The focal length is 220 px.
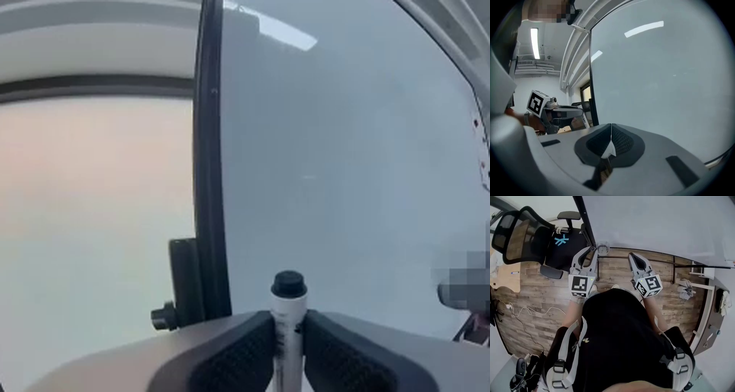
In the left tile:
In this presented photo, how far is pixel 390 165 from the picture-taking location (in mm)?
261

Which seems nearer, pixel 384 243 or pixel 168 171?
pixel 384 243

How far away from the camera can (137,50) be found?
27.06 inches

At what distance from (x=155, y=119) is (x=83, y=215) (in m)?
0.48

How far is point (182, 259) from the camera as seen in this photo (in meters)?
0.14

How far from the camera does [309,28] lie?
237 mm

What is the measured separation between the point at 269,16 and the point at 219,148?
180 mm

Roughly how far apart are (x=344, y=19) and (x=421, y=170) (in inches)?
11.20

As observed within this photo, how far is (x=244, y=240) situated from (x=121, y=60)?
91.2 centimetres

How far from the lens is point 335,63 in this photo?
9.62 inches

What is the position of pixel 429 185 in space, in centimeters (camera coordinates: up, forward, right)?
(2.3, 30.8, 32.8)

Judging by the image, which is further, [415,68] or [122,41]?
[122,41]

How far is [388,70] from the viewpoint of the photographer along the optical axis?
0.30m

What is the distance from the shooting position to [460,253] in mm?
346

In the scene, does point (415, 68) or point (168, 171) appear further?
point (168, 171)

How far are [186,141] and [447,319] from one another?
1047 millimetres

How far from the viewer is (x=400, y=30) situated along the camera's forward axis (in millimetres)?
371

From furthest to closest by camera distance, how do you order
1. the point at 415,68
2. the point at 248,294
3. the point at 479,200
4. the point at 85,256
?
the point at 85,256, the point at 479,200, the point at 415,68, the point at 248,294

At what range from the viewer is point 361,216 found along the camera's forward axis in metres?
0.22

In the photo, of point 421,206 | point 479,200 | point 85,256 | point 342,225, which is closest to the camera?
point 342,225

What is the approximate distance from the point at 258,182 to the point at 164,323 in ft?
0.42

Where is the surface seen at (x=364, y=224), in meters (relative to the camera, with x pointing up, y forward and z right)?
(-0.032, 0.224, 0.136)

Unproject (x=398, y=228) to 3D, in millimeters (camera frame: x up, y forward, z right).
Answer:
(-44, 251, 207)
